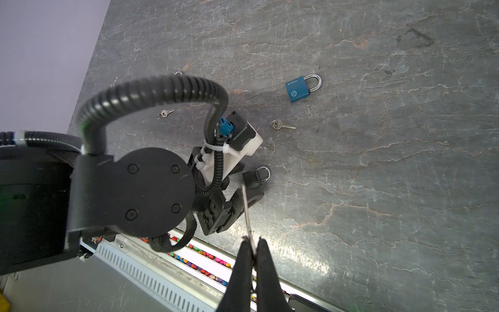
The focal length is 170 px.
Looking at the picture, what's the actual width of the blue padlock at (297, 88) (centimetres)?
Measured across, the blue padlock at (297, 88) comes to 3.7 centimetres.
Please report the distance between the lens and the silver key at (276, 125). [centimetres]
The silver key at (276, 125) is at a depth of 33.5 centimetres.
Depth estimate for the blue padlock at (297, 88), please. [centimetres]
The distance between the lens and the blue padlock at (297, 88) is 31.9 centimetres.
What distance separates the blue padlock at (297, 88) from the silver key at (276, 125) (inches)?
From the blue padlock at (297, 88) to the silver key at (276, 125) it is 2.8 inches.
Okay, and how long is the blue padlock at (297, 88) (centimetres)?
The overall length of the blue padlock at (297, 88) works out to 6.6 centimetres.
